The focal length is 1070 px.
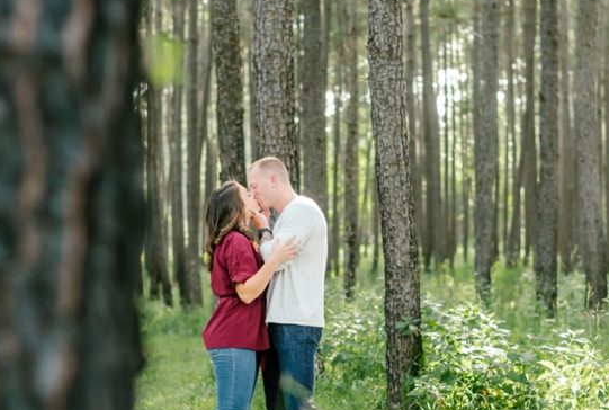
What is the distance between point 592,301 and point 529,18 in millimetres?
10988

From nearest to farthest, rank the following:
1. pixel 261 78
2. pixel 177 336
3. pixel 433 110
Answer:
pixel 261 78
pixel 177 336
pixel 433 110

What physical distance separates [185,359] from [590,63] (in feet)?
22.9

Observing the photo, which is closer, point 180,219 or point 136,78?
point 136,78

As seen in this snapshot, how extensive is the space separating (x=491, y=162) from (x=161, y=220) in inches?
327

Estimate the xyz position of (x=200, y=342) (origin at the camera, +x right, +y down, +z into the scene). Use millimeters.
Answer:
(-1422, 1893, 14627)

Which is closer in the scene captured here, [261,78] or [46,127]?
[46,127]

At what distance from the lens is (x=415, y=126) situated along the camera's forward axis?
30890mm

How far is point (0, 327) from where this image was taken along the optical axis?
73.7 inches

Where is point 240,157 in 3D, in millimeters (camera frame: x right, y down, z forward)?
(-713, -530, 11900)

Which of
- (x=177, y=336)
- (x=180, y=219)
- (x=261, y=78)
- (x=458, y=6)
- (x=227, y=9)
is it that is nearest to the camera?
(x=261, y=78)

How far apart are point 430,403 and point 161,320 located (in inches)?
370

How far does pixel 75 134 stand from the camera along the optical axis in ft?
6.25

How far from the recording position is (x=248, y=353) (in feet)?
21.1

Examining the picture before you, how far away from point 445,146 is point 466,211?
270cm

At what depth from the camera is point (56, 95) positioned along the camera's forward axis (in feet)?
6.21

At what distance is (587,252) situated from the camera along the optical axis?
49.7ft

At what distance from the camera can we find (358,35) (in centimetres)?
2741

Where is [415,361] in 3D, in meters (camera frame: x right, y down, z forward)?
(0.92, 1.28, 8.84)

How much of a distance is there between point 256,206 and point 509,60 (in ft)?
77.5

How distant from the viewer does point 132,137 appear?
1998 millimetres

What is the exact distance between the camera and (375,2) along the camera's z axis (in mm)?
8861

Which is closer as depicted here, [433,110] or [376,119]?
[376,119]
